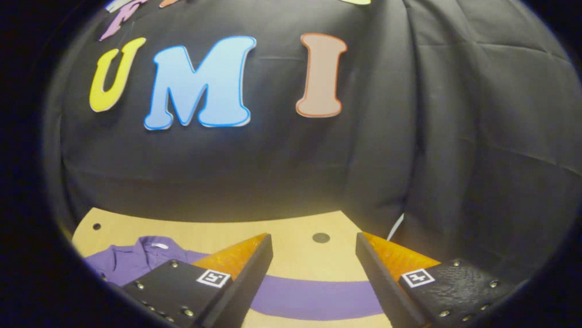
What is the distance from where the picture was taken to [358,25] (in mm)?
493

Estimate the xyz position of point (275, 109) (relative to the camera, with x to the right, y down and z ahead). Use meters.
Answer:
(-0.048, -0.177, 0.511)

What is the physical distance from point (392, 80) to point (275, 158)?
21.04 inches

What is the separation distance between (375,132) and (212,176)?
1.869ft

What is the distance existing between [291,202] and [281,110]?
0.343 meters

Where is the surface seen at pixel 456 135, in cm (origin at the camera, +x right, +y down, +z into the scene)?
(54.2, -9.6, 42.5)

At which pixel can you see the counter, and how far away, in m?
(294, 230), 0.489 m

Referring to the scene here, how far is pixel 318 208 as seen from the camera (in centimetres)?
66.1

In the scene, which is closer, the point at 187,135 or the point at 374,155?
the point at 187,135

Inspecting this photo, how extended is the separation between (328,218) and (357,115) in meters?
0.400

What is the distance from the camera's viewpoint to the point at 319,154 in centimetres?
59.8

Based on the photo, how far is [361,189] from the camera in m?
0.667

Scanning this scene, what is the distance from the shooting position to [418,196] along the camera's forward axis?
0.582m

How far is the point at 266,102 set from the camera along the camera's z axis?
0.503 metres

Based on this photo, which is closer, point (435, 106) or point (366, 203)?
point (435, 106)

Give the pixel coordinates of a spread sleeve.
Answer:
(317, 296)

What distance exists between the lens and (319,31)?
1.568 ft

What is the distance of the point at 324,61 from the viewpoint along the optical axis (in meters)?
0.502
